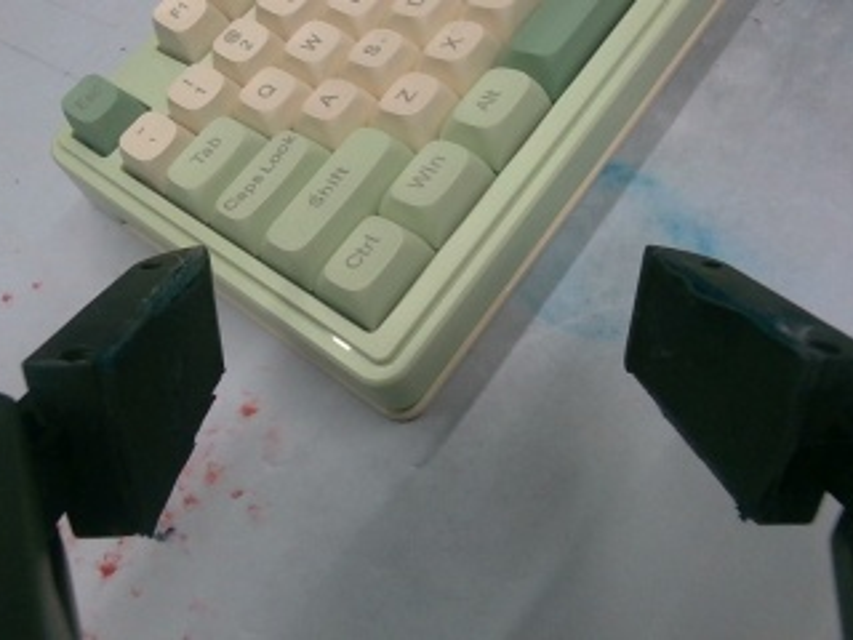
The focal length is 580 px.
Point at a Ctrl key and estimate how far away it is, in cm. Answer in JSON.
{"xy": [379, 260], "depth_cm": 12.2}
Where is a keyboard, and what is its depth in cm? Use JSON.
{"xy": [361, 140], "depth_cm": 13.7}
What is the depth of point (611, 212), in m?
0.143
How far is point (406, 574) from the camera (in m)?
0.120
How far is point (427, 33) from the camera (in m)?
0.150
